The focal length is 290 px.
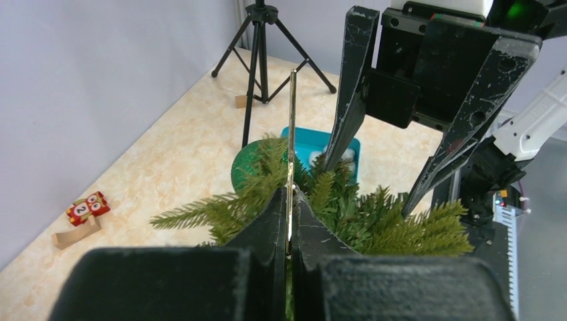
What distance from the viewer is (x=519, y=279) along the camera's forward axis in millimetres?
530

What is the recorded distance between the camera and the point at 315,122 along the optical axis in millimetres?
776

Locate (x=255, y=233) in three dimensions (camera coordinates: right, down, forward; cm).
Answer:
(-1.0, 2.2, 8.9)

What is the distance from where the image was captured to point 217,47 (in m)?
0.907

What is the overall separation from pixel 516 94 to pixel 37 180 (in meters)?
1.118

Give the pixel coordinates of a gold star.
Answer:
[292, 128]

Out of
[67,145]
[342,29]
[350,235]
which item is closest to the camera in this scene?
[350,235]

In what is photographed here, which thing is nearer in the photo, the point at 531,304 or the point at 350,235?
the point at 350,235

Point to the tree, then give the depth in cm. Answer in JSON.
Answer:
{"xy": [348, 214], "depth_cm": 27.5}

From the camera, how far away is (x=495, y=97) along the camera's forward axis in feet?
0.542

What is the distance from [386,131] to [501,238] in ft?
1.126

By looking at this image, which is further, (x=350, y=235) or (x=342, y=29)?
(x=342, y=29)

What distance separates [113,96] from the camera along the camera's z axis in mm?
624

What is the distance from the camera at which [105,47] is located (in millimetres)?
571

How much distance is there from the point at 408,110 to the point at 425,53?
0.050 metres

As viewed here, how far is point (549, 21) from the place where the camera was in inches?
8.94

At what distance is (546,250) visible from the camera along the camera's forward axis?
56.7 cm

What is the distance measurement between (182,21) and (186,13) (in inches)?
0.95

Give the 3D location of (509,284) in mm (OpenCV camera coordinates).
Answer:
(404, 226, 521)
